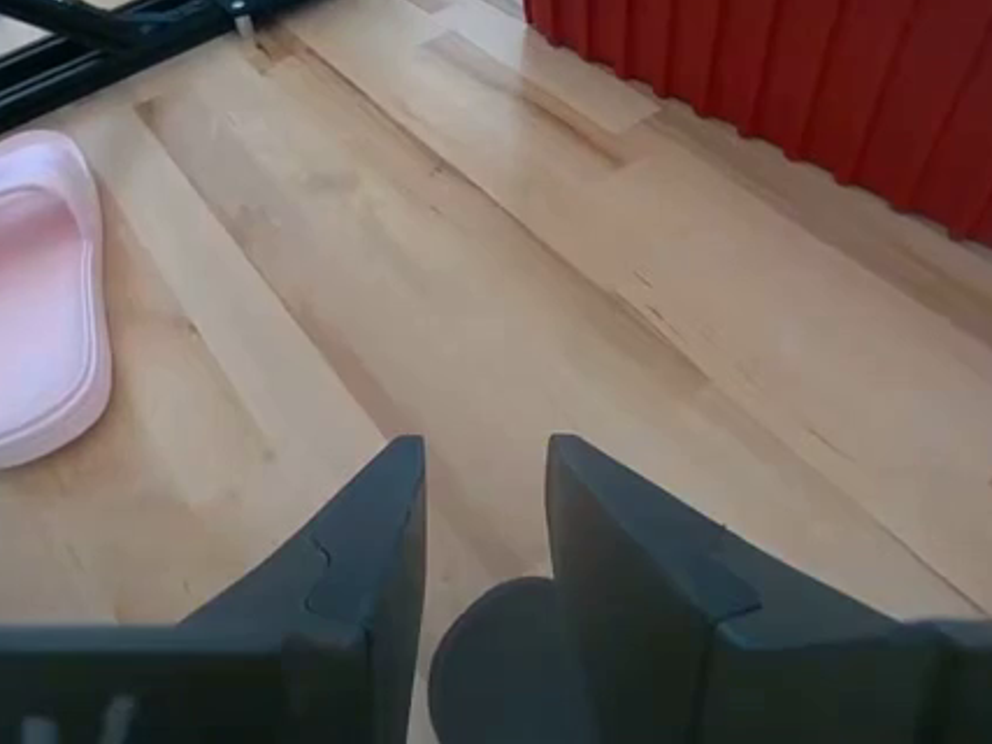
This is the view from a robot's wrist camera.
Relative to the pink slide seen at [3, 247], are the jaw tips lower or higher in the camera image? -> lower
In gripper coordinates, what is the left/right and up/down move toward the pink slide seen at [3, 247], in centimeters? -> 24.9 centimeters to the left, then 4.9 centimeters down
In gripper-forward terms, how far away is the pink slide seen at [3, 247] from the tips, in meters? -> approximately 0.315 meters
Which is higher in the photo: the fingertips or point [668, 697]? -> the fingertips
